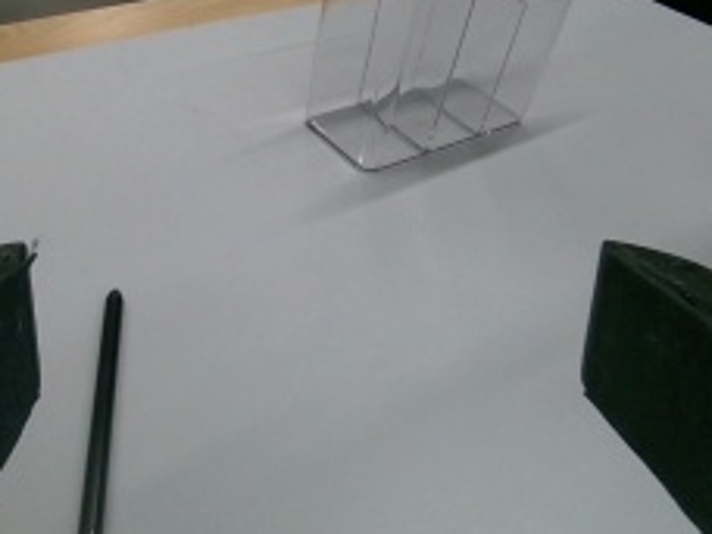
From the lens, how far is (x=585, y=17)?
1.885 feet

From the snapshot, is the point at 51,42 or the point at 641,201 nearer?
the point at 641,201

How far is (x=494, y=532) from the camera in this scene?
22.6cm

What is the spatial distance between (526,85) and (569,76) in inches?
4.02

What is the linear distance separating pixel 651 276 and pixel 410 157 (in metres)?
0.29

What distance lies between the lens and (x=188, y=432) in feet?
0.74

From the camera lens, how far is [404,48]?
309 millimetres

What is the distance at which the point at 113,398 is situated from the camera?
0.23 metres

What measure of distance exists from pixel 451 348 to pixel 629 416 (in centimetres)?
18.3

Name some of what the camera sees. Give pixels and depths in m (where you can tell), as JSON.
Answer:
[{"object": "clear organiser", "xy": [438, 42]}, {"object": "brush", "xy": [98, 432], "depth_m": 0.214}]

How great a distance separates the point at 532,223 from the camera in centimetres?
35.1

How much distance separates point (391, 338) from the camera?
27.6cm

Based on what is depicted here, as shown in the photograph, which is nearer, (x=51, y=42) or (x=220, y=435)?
(x=220, y=435)

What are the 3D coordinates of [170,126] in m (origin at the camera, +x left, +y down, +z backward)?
(0.101, -0.077, -0.356)

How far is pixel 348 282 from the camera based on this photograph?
29.5cm

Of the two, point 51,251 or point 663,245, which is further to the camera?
point 663,245

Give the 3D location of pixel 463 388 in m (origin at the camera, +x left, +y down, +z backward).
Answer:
(-0.039, 0.045, -0.266)

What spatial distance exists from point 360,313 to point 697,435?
20.1 cm
